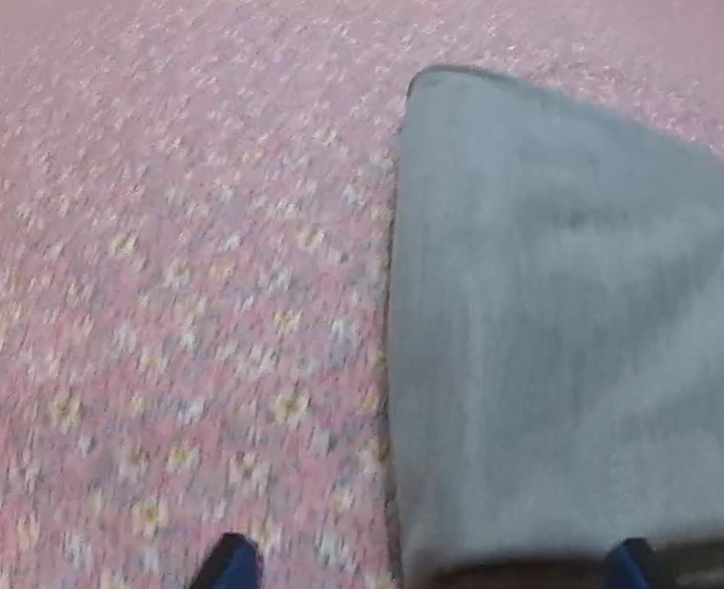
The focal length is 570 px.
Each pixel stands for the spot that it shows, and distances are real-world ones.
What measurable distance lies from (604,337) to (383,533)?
82 mm

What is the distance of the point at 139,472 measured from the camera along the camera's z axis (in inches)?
5.50

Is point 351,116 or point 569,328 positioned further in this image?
point 351,116

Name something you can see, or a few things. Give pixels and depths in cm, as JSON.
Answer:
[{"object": "pink flowered bed sheet", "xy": [38, 225], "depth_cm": 20.5}, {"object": "grey-blue pants", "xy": [594, 317], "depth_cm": 15.6}]

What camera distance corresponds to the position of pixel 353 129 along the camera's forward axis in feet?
0.830

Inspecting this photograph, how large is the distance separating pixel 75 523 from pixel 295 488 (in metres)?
0.062

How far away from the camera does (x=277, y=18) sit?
353 mm

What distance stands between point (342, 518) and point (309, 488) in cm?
1.2

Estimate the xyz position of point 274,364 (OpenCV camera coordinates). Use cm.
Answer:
(-2.6, 2.0, 16.5)

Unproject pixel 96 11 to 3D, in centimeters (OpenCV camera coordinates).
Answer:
(-21.6, -23.5, 38.3)

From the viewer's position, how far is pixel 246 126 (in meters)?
0.252

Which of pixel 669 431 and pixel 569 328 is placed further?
pixel 569 328

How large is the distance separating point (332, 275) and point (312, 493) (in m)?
0.077

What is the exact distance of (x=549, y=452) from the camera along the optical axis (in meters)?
0.127

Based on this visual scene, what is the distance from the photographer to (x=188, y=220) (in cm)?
20.6

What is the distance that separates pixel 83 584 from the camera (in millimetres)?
118

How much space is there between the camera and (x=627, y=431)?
5.14 inches

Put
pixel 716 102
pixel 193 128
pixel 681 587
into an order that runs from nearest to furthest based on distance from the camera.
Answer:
1. pixel 681 587
2. pixel 193 128
3. pixel 716 102
